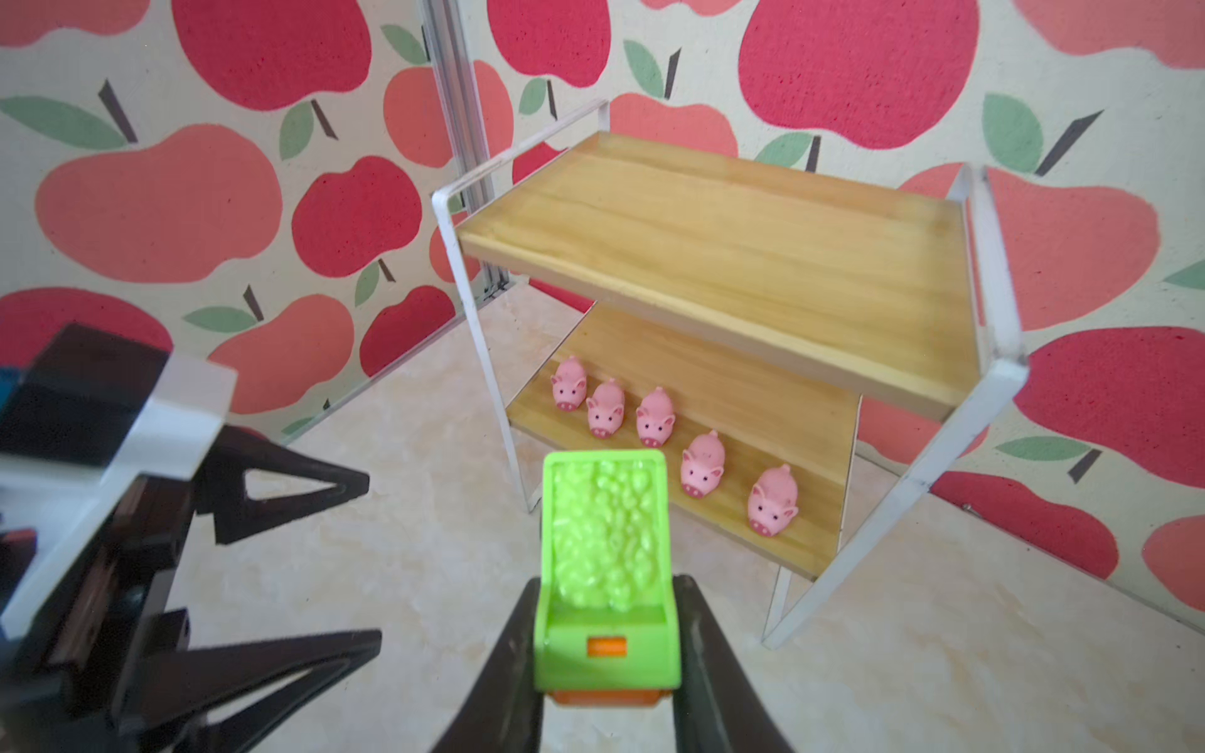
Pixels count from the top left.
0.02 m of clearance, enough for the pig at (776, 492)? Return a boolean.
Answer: false
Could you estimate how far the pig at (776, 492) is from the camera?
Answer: roughly 0.308 m
